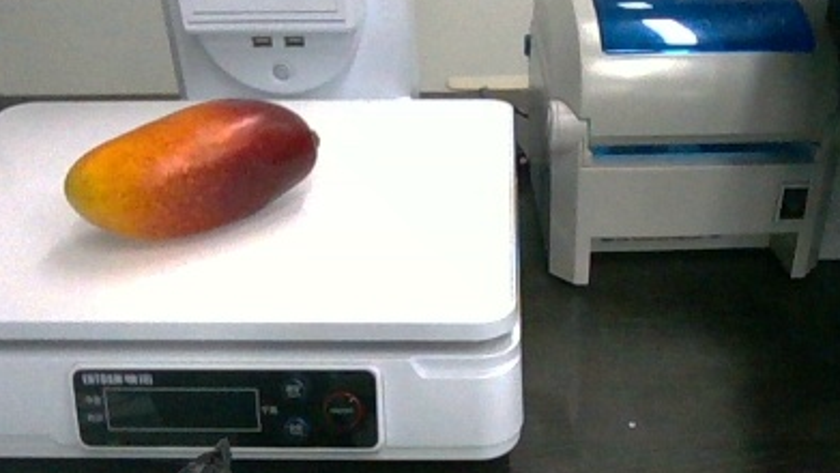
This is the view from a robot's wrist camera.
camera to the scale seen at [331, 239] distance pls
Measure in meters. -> The scale seen at [331, 239] sits about 0.43 m away.
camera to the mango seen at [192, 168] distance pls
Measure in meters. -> The mango seen at [192, 168] sits about 0.40 m away.
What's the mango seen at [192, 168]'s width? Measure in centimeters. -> It measures about 6 cm.
